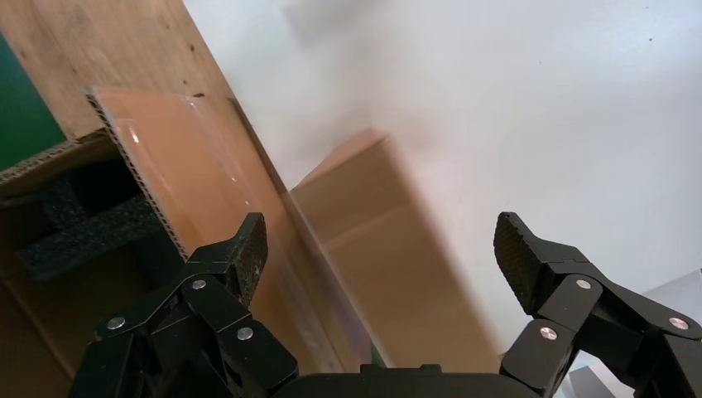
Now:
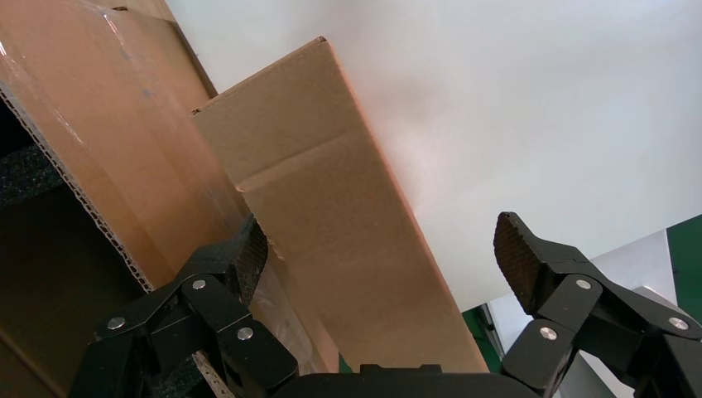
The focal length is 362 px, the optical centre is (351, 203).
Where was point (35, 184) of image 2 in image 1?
[115, 238]
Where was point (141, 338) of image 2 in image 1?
on the gripper
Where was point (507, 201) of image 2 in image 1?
hidden
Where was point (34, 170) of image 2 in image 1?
[116, 226]
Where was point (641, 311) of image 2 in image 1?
on the gripper
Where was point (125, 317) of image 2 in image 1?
on the gripper
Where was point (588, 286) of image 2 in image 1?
on the gripper
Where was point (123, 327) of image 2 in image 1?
on the gripper
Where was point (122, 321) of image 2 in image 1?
on the gripper
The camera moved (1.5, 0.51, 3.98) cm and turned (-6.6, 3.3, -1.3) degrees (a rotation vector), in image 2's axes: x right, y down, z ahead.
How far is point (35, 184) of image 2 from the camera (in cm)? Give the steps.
Same point in image 1: (115, 238)
Lens distortion: small
Corrected for the turn = (115, 238) rotated by (6.6, -3.3, 1.3) degrees = (85, 191)
Disparity in x = 85 - 35 = 50 px
Pixels from centre = 85 - 351 = -266 px
Depth = (focal length * move right - pixels from centre * move ahead) / disparity = (362 * 1.5 - (-266) * 3.98) / 50 = (543 - (-1058.68)) / 50 = 1601.68 / 50 = 32.0 cm
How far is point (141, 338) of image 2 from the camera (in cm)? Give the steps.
Same point in image 1: it moves with the camera, so can't triangulate
Depth by eye: about 9.2 cm
